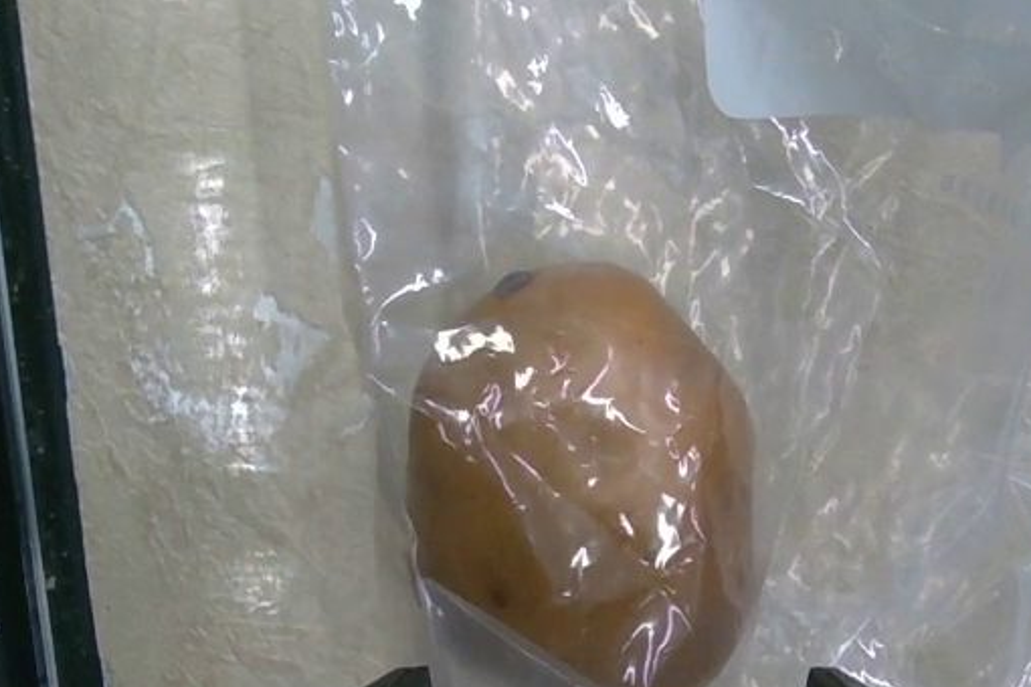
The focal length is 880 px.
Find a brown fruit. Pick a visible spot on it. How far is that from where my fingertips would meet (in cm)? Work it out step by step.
Where the fingertips would meet: at (618, 678), depth ≈ 14.6 cm
Brown fruit: at (577, 429), depth ≈ 14.9 cm
Ahead = object depth − fingertip depth = 14.9 − 14.6 = 0.3 cm
Right of the fingertips ≈ -0.7 cm
Down from the fingertips ≈ -4.1 cm
Distance = √(ahead² + right² + down²) = √(0.3² + (-0.7)² + (-4.1)²) = 4.2 cm
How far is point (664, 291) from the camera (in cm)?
19.2
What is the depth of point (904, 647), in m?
0.221
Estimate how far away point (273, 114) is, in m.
0.174
